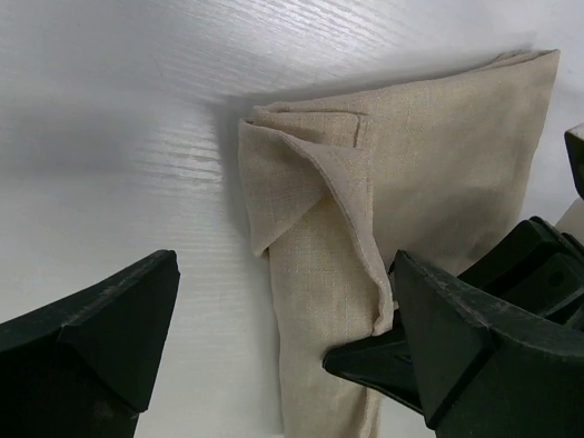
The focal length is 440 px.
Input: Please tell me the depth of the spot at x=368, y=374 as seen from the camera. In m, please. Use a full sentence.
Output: The spot at x=368, y=374 appears at a camera distance of 0.214 m.
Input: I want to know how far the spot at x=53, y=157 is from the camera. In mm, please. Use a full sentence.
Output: The range from the camera to the spot at x=53, y=157 is 164 mm.
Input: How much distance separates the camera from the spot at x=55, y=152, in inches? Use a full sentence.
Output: The spot at x=55, y=152 lies at roughly 6.4 in from the camera.
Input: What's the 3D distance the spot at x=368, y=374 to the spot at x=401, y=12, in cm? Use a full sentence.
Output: From the spot at x=368, y=374 to the spot at x=401, y=12 it is 17.1 cm.
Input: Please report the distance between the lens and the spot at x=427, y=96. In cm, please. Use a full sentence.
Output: The spot at x=427, y=96 has a depth from the camera of 21.5 cm.
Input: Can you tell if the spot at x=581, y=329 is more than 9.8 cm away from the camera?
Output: yes
